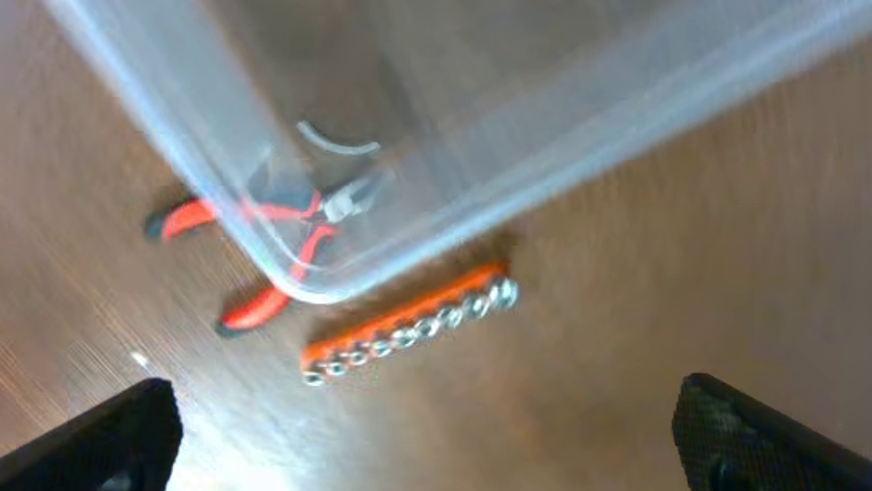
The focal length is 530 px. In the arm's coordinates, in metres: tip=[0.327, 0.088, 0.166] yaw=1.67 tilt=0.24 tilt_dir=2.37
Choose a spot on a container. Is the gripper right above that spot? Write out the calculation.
Container: pixel (514, 50)
Going straight down, the gripper lands at: (367, 180)
Offset right in the picture ≈ 0.074 m
Offset up in the picture ≈ 0.063 m
Picture right, in the arm's axes = (cos(yaw), sin(yaw)) = (cos(1.67), sin(1.67)) = (-0.099, 0.995)
Picture up, in the arm's axes = (-sin(yaw), cos(yaw)) = (-0.995, -0.099)
Move = offset right × picture right + offset up × picture up = 0.074 × (-0.099, 0.995) + 0.063 × (-0.995, -0.099) = (-0.070, 0.067) m
Target = tip + move = (0.327, 0.088) + (-0.070, 0.067) = (0.257, 0.155) m
Distance to move = √((-0.070)² + 0.067²) = 0.097 m
Lined up (within 0.02 m)? 0.097 ≥ 0.02, so no
